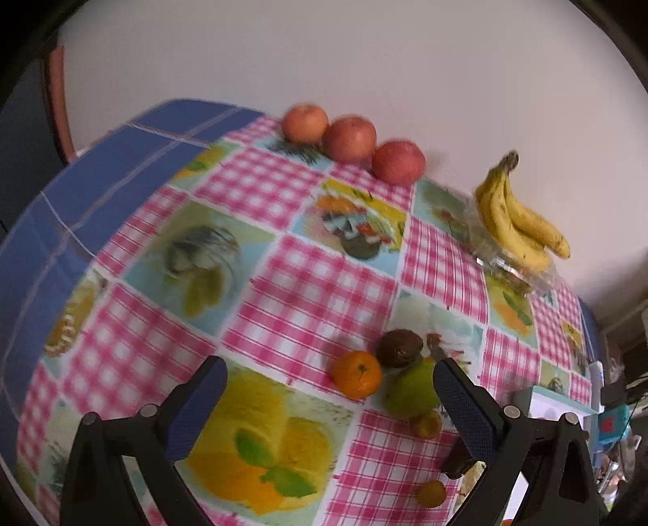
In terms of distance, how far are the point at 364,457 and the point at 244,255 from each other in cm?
20.4

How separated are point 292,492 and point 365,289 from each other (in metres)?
0.190

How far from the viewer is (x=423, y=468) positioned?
0.161m

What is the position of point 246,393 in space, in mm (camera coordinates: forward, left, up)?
(165, 61, -81)

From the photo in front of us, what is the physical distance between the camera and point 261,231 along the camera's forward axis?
239 mm

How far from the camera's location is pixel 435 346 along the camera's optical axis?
0.734 feet

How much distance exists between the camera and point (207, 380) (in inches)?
3.30

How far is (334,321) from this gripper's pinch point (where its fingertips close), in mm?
82

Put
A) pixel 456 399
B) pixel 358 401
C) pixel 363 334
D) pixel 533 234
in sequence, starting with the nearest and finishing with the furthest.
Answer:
pixel 456 399
pixel 358 401
pixel 363 334
pixel 533 234

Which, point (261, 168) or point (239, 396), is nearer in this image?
point (239, 396)

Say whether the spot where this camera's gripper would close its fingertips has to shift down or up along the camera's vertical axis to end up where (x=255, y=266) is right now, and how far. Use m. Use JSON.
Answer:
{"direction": "up", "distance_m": 0.051}

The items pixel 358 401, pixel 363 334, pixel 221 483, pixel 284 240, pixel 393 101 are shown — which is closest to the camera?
pixel 221 483

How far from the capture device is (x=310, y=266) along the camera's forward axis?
233mm

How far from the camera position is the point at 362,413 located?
178 millimetres

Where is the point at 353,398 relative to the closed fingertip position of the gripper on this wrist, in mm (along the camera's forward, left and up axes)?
(52, -20, -56)

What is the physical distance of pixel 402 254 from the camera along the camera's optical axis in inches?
10.57

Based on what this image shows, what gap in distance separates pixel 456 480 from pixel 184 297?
0.992 feet

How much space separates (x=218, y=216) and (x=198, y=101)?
397mm

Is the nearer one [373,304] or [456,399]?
[456,399]

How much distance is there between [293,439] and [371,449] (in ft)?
0.208

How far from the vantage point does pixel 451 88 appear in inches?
10.27

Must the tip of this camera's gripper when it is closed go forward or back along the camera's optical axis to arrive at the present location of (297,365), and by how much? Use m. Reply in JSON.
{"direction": "forward", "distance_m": 0.056}

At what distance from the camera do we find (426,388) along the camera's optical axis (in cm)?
16.6

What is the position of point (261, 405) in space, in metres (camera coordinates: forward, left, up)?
(0.164, 0.049, -0.089)

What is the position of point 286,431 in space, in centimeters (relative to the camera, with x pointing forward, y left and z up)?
(15.8, 3.1, -10.8)

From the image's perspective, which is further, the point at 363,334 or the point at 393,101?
the point at 393,101

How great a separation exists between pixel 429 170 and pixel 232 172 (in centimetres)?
32.7
